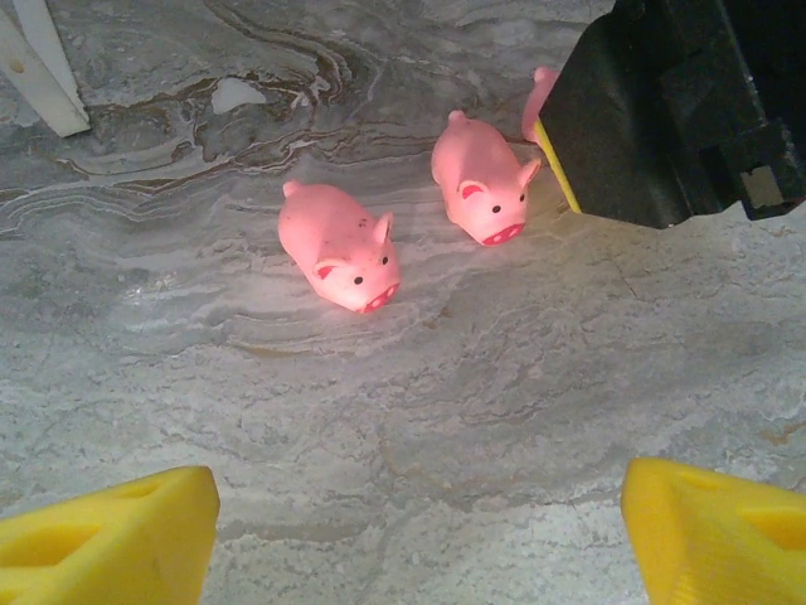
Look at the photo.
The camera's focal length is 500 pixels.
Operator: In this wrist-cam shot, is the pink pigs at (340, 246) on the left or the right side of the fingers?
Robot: left
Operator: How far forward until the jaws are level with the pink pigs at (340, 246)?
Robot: 8.1 cm
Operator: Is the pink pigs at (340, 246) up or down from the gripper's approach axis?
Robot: up
